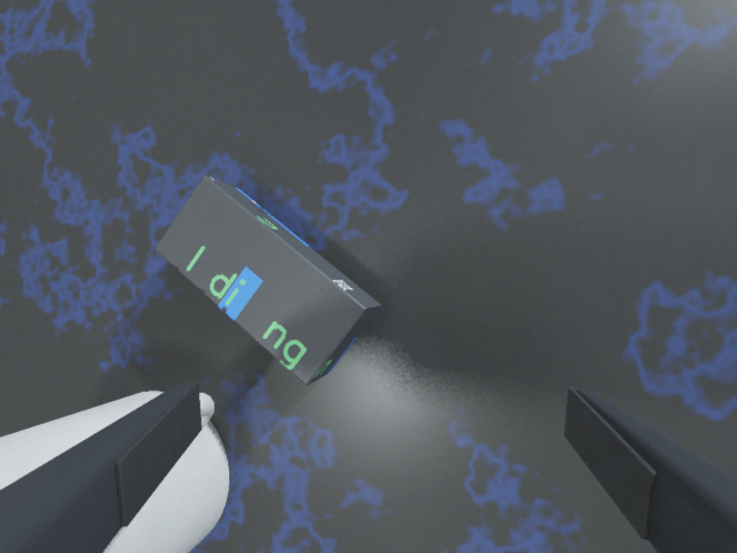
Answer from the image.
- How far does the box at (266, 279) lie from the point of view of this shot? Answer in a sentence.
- I'd say 18.4 cm.
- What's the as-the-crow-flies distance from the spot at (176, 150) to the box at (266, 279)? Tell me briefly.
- Roughly 9.6 cm in a straight line.
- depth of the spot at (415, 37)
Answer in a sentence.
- The spot at (415, 37) sits about 20.2 cm away.
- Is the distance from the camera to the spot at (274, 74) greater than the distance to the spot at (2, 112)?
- nope
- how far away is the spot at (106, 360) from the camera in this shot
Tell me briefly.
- 23.7 cm from the camera.
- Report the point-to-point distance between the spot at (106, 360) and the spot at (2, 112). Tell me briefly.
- Best guess: 15.3 cm.
